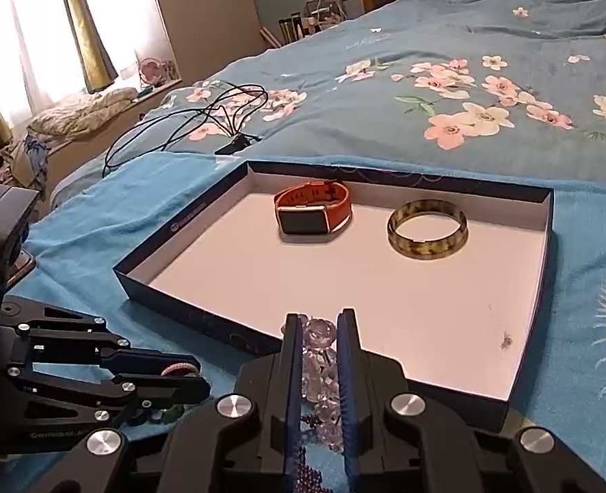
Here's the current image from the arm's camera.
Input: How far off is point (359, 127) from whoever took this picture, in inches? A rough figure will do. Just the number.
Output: 25
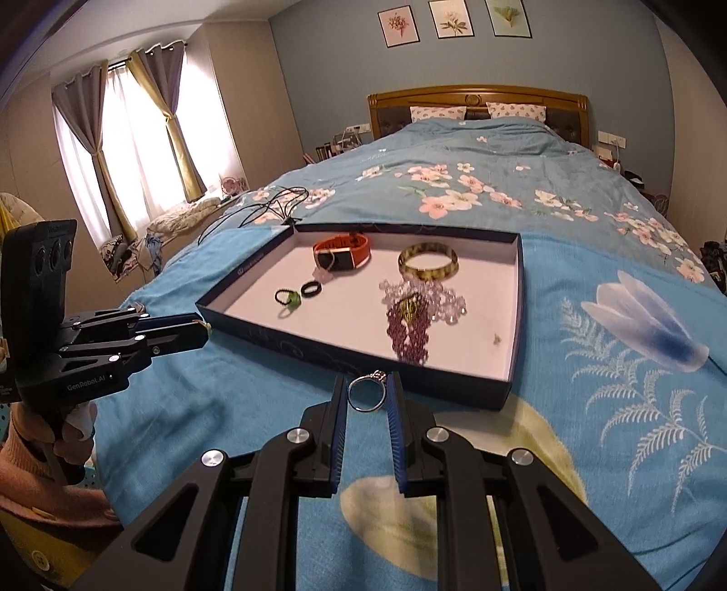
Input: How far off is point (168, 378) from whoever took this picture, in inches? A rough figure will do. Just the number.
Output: 9
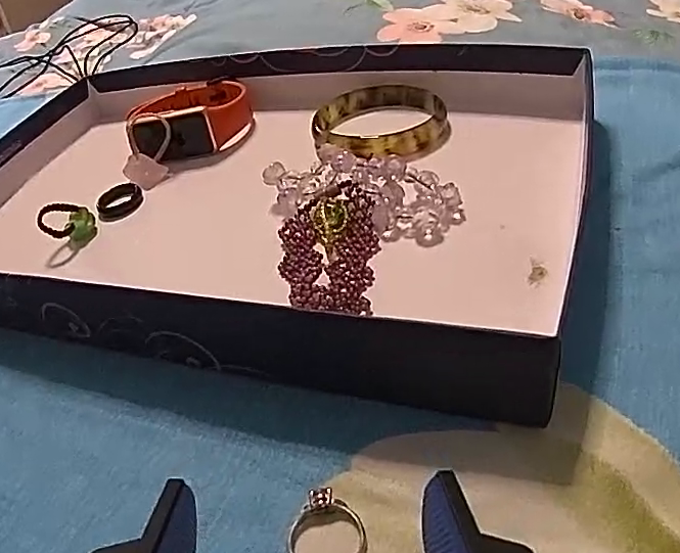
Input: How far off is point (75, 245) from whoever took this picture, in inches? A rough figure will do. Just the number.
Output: 10
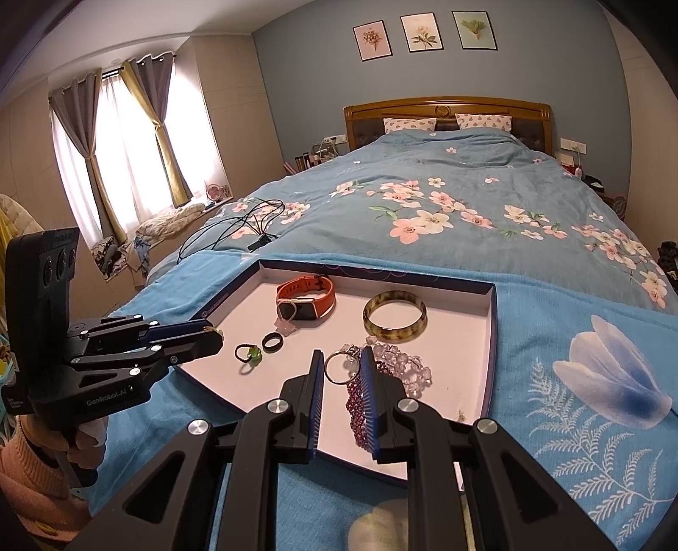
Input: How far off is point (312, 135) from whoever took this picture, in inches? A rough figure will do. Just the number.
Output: 93
